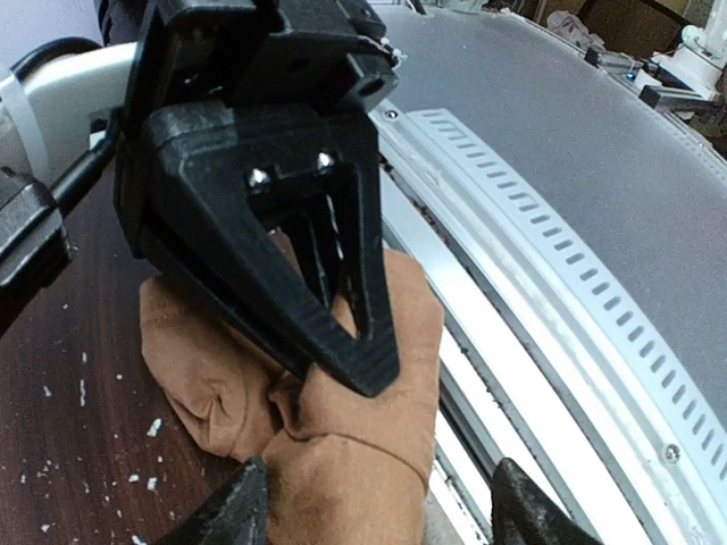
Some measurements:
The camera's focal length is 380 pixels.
Input: Depth of point (468, 218) from the viewer?
Output: 8.4 inches
Input: What is the direct line distance between point (278, 218) and point (130, 270)?
Output: 4.3 inches
Input: What's the z-distance of point (218, 158) from the camera?
Output: 3.0 inches
Input: in the picture how much farther away point (427, 102) is than point (130, 270)
Output: 4.8 inches
Input: depth check: point (656, 53) vs point (278, 218), which is farther
Output: point (656, 53)
Input: Judging from the image, how far is point (427, 102) from point (467, 283)?
Output: 7.1 inches
